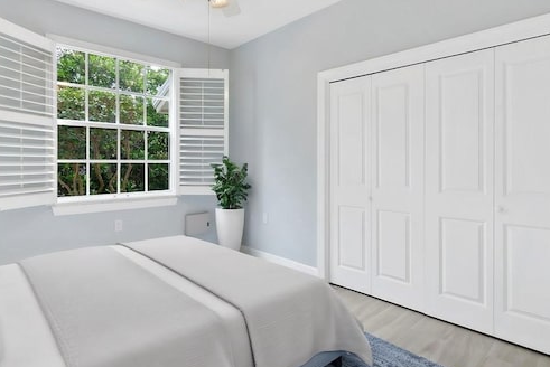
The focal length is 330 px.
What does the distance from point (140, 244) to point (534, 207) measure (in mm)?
2831

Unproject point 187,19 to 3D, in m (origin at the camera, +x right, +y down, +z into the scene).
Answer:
(-1.00, -1.87, 3.66)

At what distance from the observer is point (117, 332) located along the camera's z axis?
1343 mm

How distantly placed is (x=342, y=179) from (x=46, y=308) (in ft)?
8.79

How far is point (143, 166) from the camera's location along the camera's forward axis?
13.7 ft

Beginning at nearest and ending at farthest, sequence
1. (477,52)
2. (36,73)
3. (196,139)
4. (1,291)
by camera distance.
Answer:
(1,291)
(477,52)
(36,73)
(196,139)

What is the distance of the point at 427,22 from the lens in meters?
2.75

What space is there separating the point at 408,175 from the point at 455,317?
1156 mm

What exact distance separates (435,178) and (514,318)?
3.55 feet

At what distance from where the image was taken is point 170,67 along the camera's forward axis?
13.6 ft

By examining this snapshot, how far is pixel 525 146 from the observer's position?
234cm

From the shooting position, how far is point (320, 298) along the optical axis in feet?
6.43

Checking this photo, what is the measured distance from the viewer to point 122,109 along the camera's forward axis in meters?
3.94

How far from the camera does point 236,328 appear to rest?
1552mm

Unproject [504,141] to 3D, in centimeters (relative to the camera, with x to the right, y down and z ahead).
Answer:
(160, -30, 242)

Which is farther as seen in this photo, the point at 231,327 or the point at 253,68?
the point at 253,68

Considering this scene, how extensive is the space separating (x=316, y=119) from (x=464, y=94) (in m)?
1.44

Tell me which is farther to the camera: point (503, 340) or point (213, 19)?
point (213, 19)

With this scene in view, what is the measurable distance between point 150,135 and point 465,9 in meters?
3.55

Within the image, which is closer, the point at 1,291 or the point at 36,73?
the point at 1,291

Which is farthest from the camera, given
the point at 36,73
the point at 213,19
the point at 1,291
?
the point at 213,19

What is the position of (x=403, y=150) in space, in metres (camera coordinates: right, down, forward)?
(1.11, -0.29, 2.98)

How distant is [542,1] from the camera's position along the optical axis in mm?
2221
